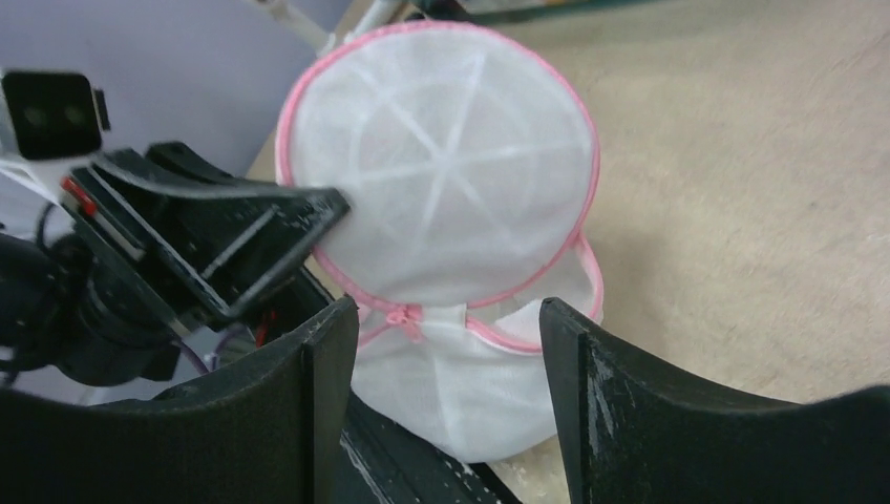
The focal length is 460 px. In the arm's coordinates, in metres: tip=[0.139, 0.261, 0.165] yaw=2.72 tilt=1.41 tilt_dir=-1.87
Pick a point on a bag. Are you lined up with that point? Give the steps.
Bag: pixel (433, 123)
Going straight down, the gripper lands at: (614, 384)
Offset right in the image ≈ -0.021 m
Offset up in the image ≈ 0.102 m
Image right, in the arm's axes = (cos(yaw), sin(yaw)) = (cos(2.72), sin(2.72)) = (-0.912, 0.409)
Image up, in the arm's axes = (-sin(yaw), cos(yaw)) = (-0.409, -0.912)
Move = offset right × image right + offset up × image up = -0.021 × (-0.912, 0.409) + 0.102 × (-0.409, -0.912) = (-0.023, -0.102) m
New position = tip + move = (0.139, 0.261) + (-0.023, -0.102) = (0.116, 0.159) m
Distance to move = √((-0.023)² + (-0.102)²) = 0.105 m
Lined up (within 0.02 m)? 0.105 ≥ 0.02, so no
